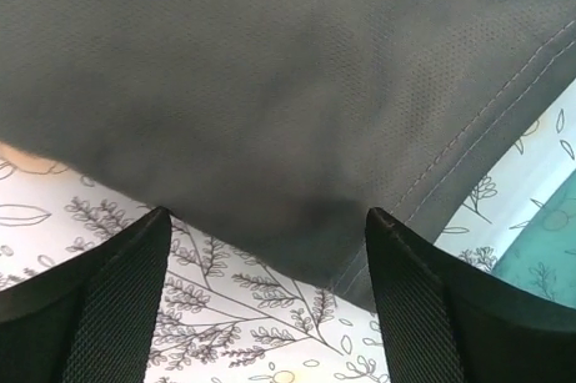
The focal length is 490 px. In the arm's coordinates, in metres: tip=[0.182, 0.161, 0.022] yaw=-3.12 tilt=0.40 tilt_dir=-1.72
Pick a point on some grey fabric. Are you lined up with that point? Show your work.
Grey fabric: at (275, 44)
Where the gripper would land: (264, 198)
Offset right in the picture ≈ 0.003 m
Offset up in the picture ≈ 0.051 m
Picture right, in the arm's axes = (cos(yaw), sin(yaw)) = (cos(-3.12), sin(-3.12)) = (-1.000, -0.022)
Picture up, in the arm's axes = (-sin(yaw), cos(yaw)) = (0.022, -1.000)
Move = offset right × picture right + offset up × picture up = 0.003 × (-1.000, -0.022) + 0.051 × (0.022, -1.000) = (-0.002, -0.051) m
Target = tip + move = (0.182, 0.161) + (-0.002, -0.051) = (0.180, 0.110) m
Distance to move = √((-0.002)² + (-0.051)²) = 0.051 m
Lined up (within 0.02 m)? 0.051 ≥ 0.02, so no
